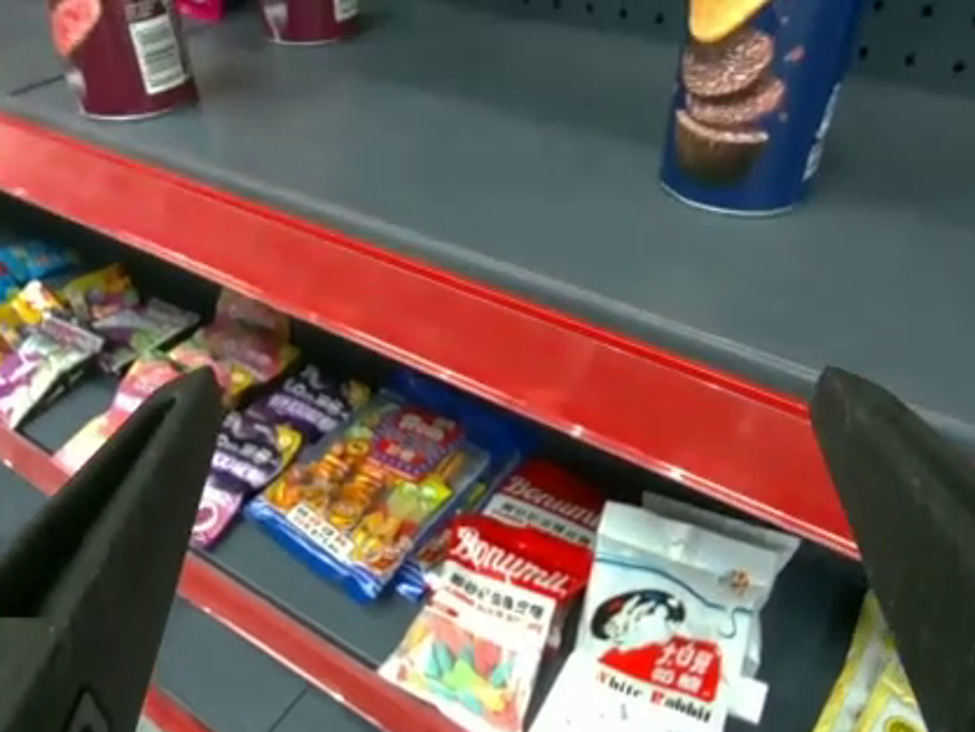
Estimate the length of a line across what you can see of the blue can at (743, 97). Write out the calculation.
Physical span ≈ 6.0 cm
Edges: (676, 85), (830, 113)
Span in the image = sqrt((830 - 676)^2 + (113 - 85)^2) = 157 px
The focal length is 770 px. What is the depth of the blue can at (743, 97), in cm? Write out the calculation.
Distance from the camera = focal length * physical span / span in the image = 770 * 6.0 / 157 = 29.4 cm
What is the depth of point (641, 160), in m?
0.38
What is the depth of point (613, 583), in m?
0.62
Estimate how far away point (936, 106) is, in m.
0.42
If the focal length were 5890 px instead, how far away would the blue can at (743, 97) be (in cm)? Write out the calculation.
Distance from the camera = focal length * physical span / span in the image = 5890 * 6.0 / 157 = 225.1 cm
